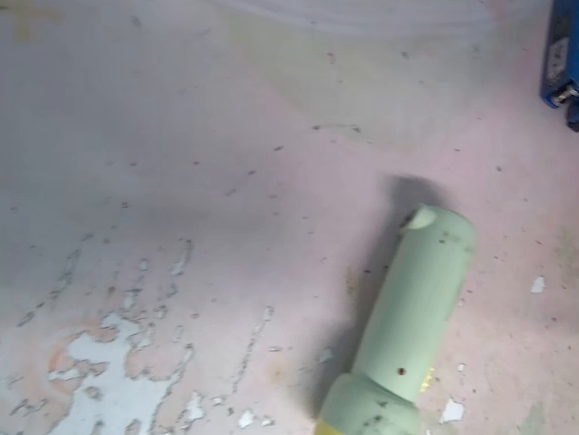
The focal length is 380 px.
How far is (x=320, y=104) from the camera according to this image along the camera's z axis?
19.8 centimetres

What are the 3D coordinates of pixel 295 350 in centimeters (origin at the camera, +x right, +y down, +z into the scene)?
(0.3, 6.3, 18.5)

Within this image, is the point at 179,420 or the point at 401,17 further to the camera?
the point at 401,17

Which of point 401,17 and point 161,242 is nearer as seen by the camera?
point 161,242

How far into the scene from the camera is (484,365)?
0.676 ft

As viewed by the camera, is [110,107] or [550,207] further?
[550,207]

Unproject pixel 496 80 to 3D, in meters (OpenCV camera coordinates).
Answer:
(0.122, -0.074, 0.223)

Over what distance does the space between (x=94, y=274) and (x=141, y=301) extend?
21 mm

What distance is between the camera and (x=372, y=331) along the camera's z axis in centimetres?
16.8

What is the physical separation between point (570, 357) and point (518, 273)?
0.229ft

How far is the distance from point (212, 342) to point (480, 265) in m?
0.154

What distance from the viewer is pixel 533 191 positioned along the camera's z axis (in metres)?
0.223

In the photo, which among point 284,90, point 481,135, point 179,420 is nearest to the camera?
point 179,420

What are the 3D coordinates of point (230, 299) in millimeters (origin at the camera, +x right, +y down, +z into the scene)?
(-27, 37, 181)

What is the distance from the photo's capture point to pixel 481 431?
20.2 cm

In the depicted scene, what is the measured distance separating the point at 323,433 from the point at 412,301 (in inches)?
2.64

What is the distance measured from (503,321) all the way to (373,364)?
0.351ft

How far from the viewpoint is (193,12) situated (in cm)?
19.0

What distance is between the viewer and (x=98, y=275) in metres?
0.172

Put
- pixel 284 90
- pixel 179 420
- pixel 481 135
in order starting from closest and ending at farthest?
1. pixel 179 420
2. pixel 284 90
3. pixel 481 135

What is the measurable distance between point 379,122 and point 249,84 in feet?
0.218

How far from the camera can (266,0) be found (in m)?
0.197

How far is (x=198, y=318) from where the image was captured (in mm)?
178
